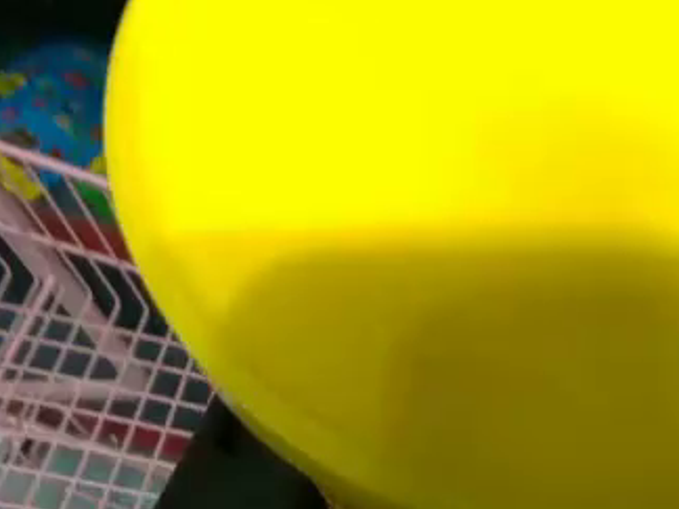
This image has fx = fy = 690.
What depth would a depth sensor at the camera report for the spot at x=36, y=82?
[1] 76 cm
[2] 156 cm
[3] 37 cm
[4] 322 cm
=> 1
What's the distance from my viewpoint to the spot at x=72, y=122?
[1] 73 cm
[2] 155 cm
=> 1
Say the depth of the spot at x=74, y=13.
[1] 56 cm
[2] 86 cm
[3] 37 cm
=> 2
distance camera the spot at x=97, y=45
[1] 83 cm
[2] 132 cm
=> 1
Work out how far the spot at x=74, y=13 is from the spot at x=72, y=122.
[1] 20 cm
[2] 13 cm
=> 1
